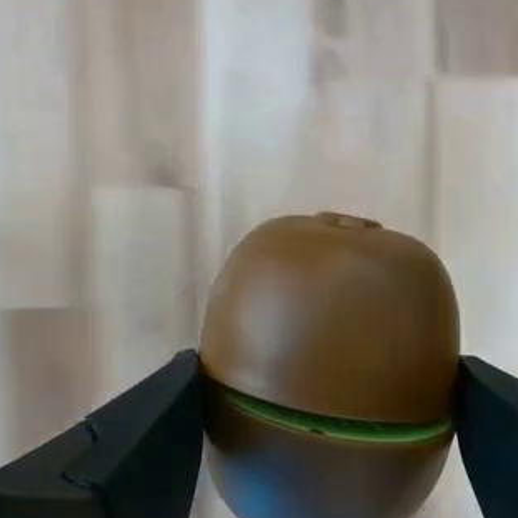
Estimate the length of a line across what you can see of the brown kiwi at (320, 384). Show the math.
Physical span ~ 4.5 cm
Endpoints: (209, 384), (453, 384)
Span in pixels = 453 - 209 = 244 px
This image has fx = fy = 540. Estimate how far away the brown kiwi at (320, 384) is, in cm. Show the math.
Distance from the camera = focal length * physical span / span in pixels = 540 * 4.5 / 244 = 10.0 cm
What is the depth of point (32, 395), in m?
0.227
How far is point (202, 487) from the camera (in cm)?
22.9
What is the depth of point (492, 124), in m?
0.209
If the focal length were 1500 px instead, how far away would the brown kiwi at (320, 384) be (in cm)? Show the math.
Distance from the camera = focal length * physical span / span in pixels = 1500 * 4.5 / 244 = 27.7 cm
